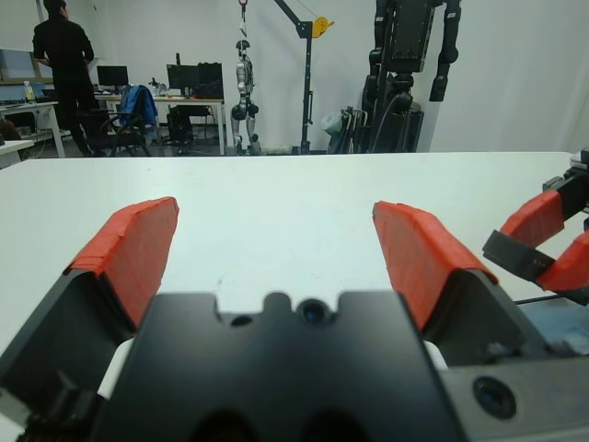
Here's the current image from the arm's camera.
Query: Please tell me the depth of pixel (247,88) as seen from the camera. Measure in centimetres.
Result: 251cm.
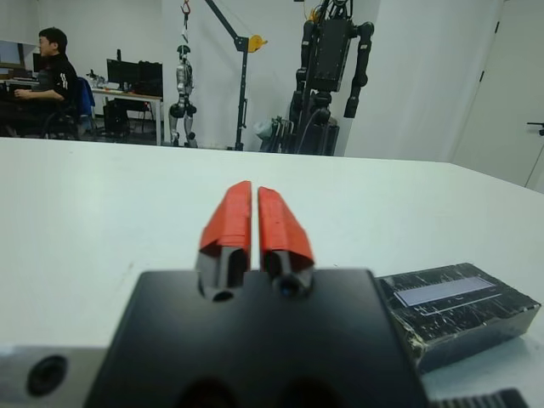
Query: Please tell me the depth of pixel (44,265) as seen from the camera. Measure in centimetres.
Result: 20cm.
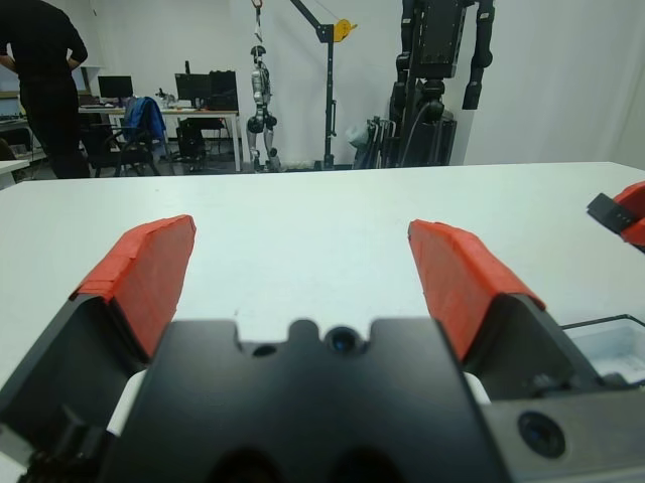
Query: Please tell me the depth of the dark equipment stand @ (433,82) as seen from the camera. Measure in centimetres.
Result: 162cm.
